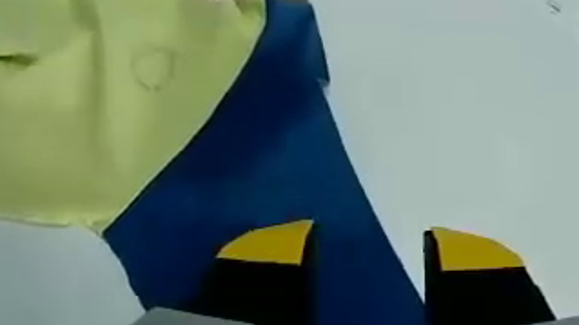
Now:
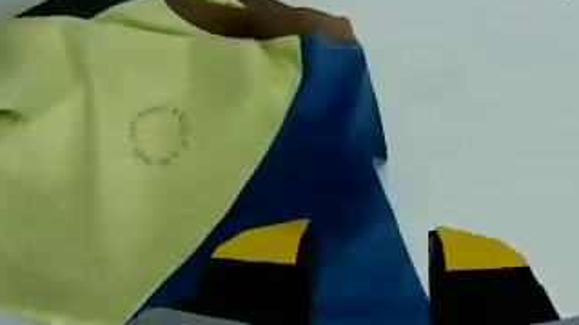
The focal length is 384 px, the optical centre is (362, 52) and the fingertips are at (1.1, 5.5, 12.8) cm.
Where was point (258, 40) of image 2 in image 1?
out of view
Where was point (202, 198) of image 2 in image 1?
[187, 112]
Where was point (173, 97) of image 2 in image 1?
[165, 39]
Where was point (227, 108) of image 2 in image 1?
[208, 44]
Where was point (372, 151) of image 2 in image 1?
[318, 77]
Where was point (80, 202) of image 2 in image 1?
[88, 122]
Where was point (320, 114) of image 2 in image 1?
[277, 51]
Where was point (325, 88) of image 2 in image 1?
[282, 32]
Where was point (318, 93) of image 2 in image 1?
[277, 36]
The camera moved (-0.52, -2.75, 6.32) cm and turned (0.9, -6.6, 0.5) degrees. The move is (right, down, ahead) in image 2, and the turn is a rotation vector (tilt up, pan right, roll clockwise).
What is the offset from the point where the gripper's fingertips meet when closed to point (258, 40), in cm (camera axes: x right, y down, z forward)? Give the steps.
Match in image 1: out of view, so can't triangulate
Depth ≈ 20.8 cm
Right of the camera ≈ -5.8 cm
Down from the camera ≈ -0.7 cm
Offset = (right, down, depth) - fingertips = (-5.8, -0.7, 20.8) - (1.1, 5.5, 12.8) = (-6.9, -6.2, 8.0) cm
Between the fingers? no
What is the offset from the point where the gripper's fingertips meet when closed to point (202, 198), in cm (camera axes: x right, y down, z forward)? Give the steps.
Match in image 1: (187, 112)
Lens distortion: too large to triangulate
Depth ≈ 15.2 cm
Right of the camera ≈ -7.2 cm
Down from the camera ≈ 6.5 cm
Offset = (right, down, depth) - fingertips = (-7.2, 6.5, 15.2) - (1.1, 5.5, 12.8) = (-8.3, 1.0, 2.4) cm
Between the fingers? no
